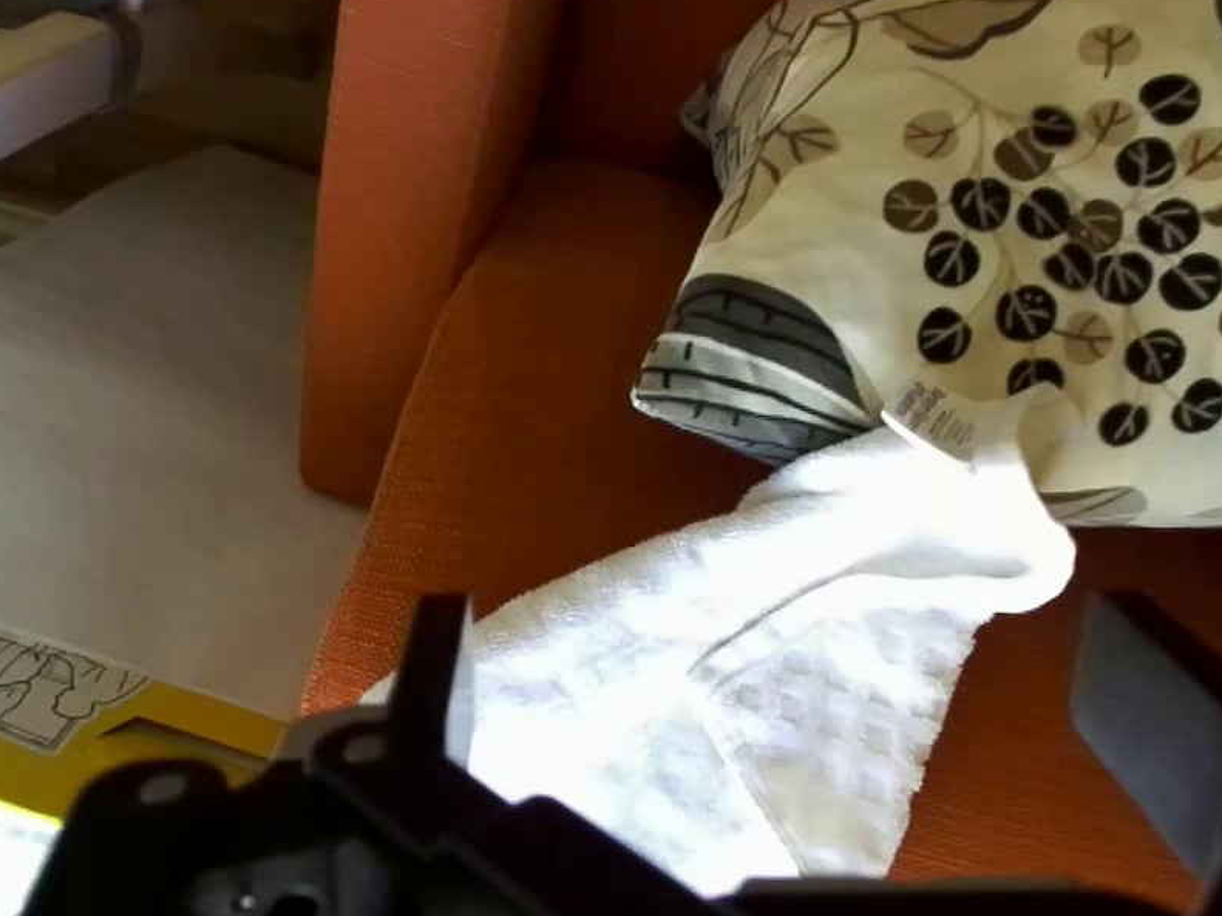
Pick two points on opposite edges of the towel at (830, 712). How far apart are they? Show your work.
Physical span: about 13.5 cm
Edge pixels: (731, 511), (896, 845)
Apparent span = sqrt((896 - 731)^2 + (845 - 511)^2) = 373 px
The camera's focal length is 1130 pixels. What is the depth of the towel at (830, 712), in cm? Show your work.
Depth = focal length * physical span / apparent span = 1130 * 13.5 / 373 = 40.9 cm
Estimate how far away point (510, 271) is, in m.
0.58
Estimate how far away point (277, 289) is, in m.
0.89
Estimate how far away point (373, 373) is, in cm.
62.0
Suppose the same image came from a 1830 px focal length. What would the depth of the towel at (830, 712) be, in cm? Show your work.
Depth = focal length * physical span / apparent span = 1830 * 13.5 / 373 = 66.2 cm
